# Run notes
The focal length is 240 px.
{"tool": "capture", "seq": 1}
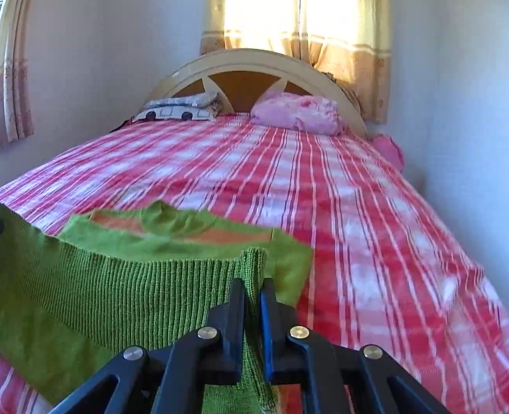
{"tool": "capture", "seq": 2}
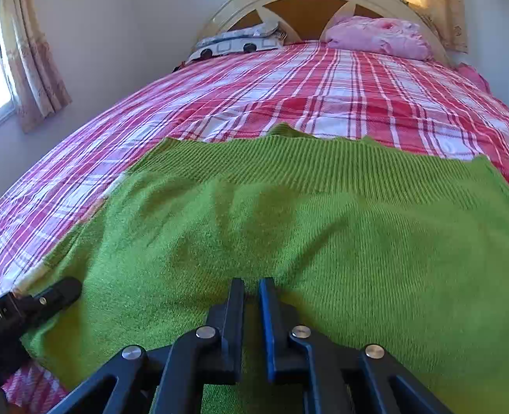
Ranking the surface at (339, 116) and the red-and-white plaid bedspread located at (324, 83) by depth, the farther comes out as the red-and-white plaid bedspread located at (324, 83).
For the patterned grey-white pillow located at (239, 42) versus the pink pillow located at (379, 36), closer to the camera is the pink pillow.
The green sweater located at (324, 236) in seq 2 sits 0.13 m from the camera.
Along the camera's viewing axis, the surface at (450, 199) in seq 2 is 0.14 m out.
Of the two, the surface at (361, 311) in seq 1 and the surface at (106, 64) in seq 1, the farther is the surface at (106, 64) in seq 1.
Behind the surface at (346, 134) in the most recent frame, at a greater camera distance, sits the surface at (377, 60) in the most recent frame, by 0.42 m.
